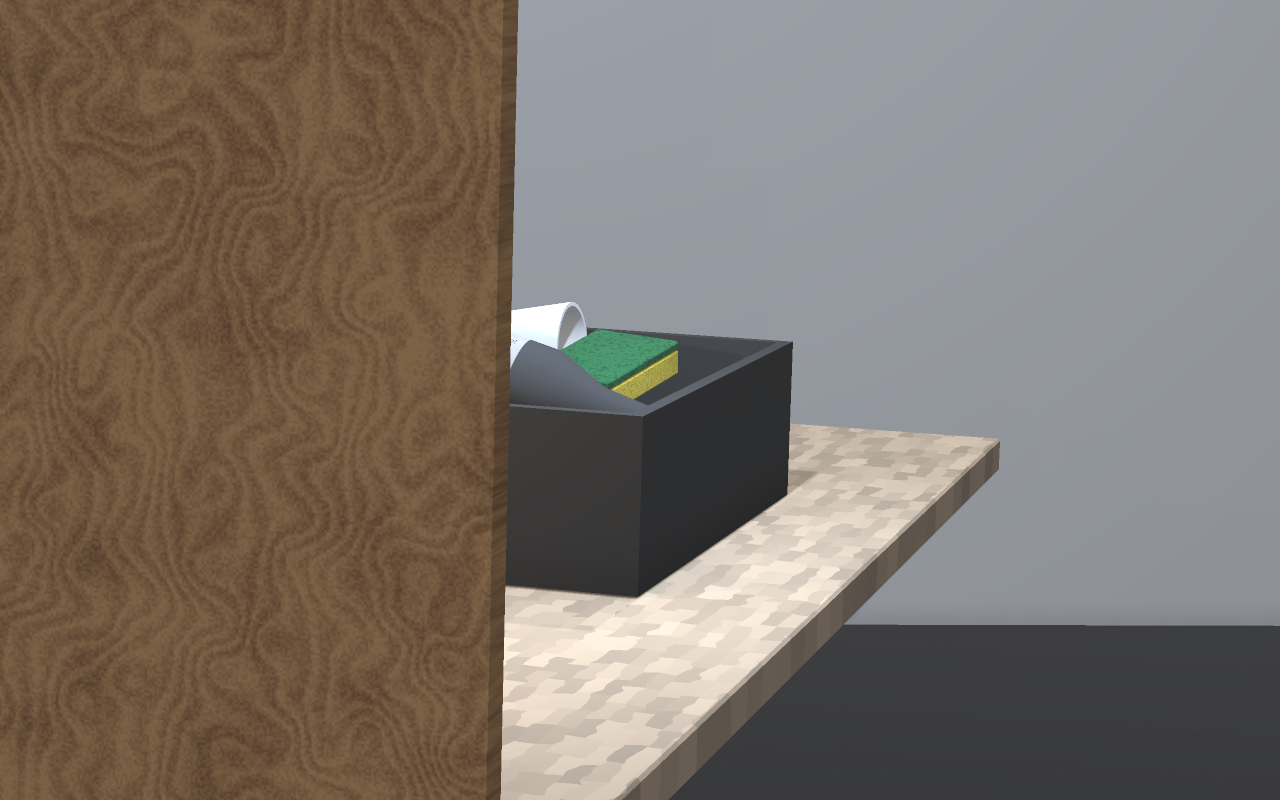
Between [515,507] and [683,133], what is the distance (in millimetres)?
3383

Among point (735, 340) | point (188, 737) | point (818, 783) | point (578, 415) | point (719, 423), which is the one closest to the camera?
point (188, 737)

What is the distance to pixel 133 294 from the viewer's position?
4.399 ft

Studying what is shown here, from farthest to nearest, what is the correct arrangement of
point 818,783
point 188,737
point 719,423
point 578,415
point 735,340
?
1. point 818,783
2. point 735,340
3. point 719,423
4. point 578,415
5. point 188,737

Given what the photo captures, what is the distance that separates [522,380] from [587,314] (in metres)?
3.233

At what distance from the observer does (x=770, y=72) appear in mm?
5393

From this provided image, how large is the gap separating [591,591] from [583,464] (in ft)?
0.278

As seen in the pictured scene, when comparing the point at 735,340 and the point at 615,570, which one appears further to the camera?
the point at 735,340

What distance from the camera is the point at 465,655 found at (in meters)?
1.322

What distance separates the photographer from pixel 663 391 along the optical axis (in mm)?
2426

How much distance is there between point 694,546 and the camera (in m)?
2.167

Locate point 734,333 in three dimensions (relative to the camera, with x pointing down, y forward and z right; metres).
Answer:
(-0.117, 5.458, 0.166)

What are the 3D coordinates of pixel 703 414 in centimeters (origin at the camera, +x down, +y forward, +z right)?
(1.0, 216.4, 4.4)

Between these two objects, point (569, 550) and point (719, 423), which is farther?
point (719, 423)

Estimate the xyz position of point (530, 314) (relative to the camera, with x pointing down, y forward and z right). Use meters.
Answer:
(-0.065, 2.366, -0.083)

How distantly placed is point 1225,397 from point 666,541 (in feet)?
11.909

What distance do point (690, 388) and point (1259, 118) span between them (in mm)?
3553

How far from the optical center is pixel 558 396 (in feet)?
7.194

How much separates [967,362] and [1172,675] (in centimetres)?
67.2

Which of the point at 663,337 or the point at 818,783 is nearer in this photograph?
the point at 663,337

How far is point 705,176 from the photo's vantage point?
540.9cm

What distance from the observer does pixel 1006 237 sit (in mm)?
5485

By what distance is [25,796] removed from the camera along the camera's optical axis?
1390mm
